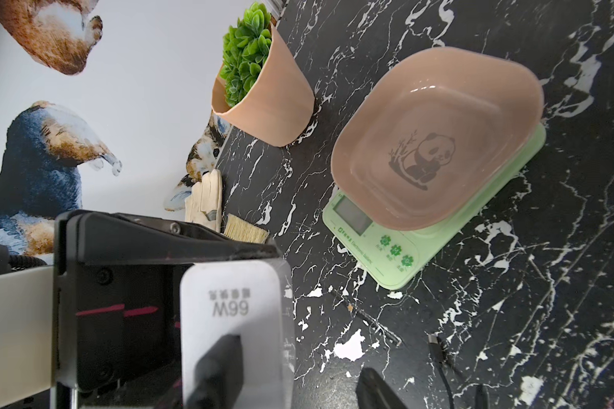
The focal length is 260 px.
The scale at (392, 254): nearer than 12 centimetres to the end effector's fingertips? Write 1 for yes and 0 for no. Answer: 0
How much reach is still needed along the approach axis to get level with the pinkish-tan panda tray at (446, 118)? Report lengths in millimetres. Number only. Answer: 202
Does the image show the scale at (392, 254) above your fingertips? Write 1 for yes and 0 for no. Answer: 1
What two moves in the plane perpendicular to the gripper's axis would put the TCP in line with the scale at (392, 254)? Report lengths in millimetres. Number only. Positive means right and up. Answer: (113, -47)
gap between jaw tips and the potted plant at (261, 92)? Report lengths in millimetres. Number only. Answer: 334
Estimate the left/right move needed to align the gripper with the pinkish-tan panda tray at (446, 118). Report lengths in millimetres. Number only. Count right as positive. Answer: 155
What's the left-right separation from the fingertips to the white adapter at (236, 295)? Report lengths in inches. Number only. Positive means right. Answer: -0.5
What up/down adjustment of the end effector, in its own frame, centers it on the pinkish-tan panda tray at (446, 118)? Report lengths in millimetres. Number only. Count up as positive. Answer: 71
